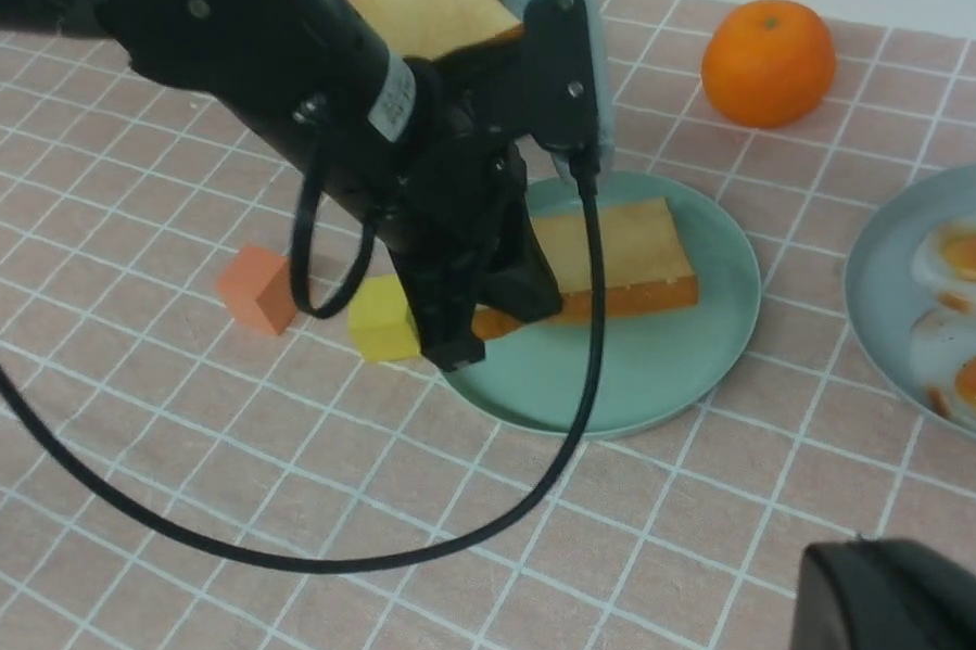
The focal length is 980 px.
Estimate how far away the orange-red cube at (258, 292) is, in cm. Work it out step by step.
Real size ≈ 4.8 cm
Endpoints: (243, 324), (278, 254)
Size in pixels = sqrt((278 - 243)^2 + (324 - 254)^2) = 78 px
Depth = focal length * real size / size in pixels = 980 * 4.8 / 78 = 60.3 cm
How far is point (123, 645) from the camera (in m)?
0.499
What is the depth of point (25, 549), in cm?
54.4
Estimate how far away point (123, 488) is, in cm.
55.5
